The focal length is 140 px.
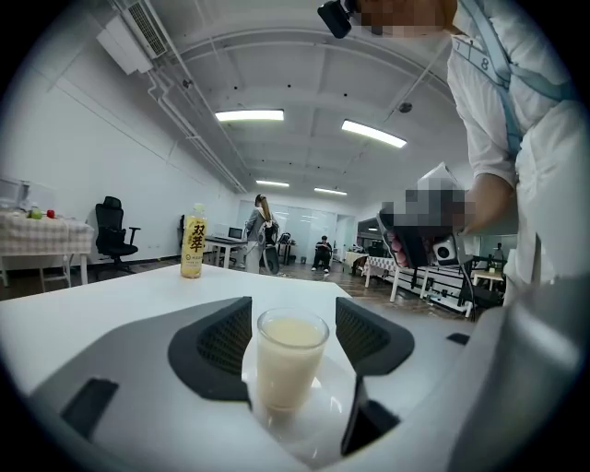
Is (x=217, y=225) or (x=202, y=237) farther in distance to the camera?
(x=217, y=225)

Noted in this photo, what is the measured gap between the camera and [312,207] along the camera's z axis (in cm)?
551.8

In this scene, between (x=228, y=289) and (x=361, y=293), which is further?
(x=361, y=293)

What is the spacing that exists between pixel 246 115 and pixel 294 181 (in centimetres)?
379.6

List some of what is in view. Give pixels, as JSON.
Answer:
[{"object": "small white dish", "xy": [325, 406]}]

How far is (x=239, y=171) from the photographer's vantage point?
5.110m

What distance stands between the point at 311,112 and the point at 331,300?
344.9 centimetres

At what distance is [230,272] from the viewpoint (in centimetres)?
47.6

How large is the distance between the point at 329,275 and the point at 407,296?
85.45 inches

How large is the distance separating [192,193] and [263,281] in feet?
12.807

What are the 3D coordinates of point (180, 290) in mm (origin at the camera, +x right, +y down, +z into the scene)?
(-261, 130, 253)

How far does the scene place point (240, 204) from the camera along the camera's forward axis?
543.8 centimetres

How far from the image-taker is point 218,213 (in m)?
4.595

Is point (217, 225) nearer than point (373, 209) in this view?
Yes

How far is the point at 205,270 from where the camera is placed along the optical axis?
1.407 feet

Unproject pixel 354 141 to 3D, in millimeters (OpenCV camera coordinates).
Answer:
(1589, -2463, 3154)

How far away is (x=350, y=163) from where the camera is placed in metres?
4.206

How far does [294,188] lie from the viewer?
5.495m
